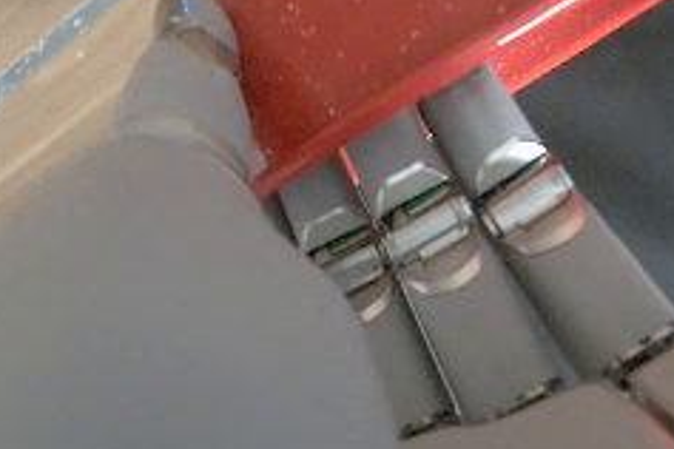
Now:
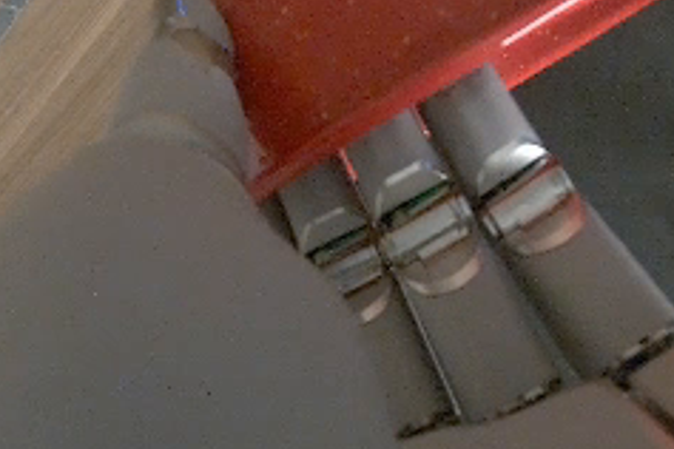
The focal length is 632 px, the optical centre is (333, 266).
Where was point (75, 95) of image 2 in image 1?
out of view
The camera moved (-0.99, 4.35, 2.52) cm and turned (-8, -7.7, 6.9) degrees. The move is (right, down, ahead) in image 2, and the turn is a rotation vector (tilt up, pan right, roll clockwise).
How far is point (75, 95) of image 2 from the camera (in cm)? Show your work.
Same point in image 1: out of view, so can't triangulate
Estimated depth: about 48.4 cm
